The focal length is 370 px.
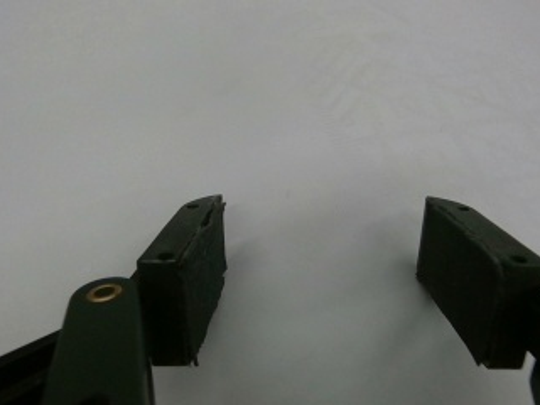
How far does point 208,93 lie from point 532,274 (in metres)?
0.130

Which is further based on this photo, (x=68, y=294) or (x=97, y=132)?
(x=97, y=132)

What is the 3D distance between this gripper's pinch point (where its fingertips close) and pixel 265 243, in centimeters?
1.8

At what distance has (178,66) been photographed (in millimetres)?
162

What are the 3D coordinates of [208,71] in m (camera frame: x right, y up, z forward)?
(-0.026, 0.056, 0.159)

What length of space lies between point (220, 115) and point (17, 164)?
78 mm

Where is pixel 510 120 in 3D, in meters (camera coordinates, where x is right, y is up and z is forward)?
(0.093, 0.031, 0.136)

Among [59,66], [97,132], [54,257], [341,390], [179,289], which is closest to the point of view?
[179,289]

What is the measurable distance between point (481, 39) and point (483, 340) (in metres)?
0.146

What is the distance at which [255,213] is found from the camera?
0.408ft

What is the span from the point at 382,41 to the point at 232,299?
0.130m

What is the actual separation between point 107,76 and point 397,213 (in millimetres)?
134

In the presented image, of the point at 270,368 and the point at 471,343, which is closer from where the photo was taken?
the point at 471,343

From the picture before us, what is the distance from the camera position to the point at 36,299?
4.56 inches

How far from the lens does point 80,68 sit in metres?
0.166

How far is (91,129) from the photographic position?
0.148 meters

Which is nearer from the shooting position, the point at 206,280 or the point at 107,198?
the point at 206,280

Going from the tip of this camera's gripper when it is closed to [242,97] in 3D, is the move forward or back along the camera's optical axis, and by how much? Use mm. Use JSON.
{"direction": "forward", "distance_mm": 38}

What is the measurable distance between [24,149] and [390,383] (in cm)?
15.3

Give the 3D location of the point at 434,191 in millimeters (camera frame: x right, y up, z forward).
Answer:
(57, 4, 123)

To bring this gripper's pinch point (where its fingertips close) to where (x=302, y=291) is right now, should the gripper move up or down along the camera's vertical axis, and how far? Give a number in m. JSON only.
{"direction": "down", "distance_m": 0.019}

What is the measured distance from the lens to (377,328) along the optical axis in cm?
10.3

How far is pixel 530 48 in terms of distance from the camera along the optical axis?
15.5cm

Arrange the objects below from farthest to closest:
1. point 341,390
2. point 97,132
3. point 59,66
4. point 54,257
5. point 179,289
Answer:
point 59,66 → point 97,132 → point 54,257 → point 341,390 → point 179,289

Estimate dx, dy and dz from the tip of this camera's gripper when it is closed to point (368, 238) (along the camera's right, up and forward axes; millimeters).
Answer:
(17, -4, 4)

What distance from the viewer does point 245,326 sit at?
107mm

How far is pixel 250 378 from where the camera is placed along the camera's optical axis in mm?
100
